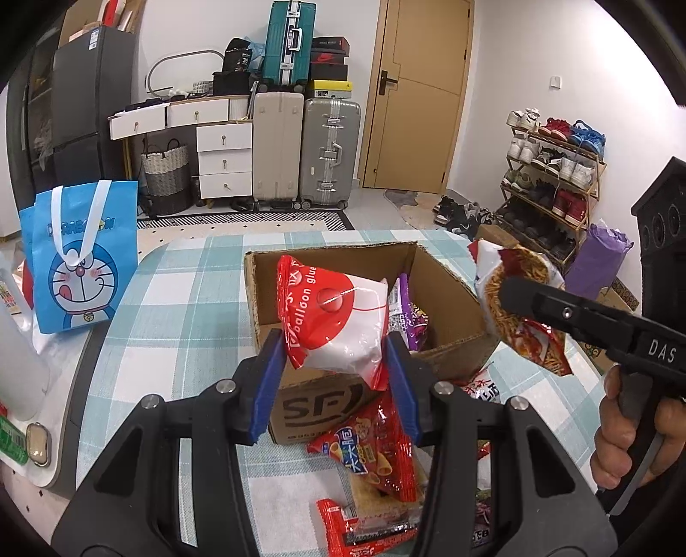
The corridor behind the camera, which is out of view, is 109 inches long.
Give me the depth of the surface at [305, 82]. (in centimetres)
152.6 cm
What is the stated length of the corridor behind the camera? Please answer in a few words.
109 inches
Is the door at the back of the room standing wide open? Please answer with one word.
No
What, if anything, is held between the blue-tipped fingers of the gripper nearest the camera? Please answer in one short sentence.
The gripper is holding a red and white packet.
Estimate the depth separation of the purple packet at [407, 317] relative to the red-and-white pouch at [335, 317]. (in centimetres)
16.5 cm
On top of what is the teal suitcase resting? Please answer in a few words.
On other upright suitcases
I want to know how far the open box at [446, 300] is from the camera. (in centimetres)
30.3 cm
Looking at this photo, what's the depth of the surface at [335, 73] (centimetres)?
159.0 cm
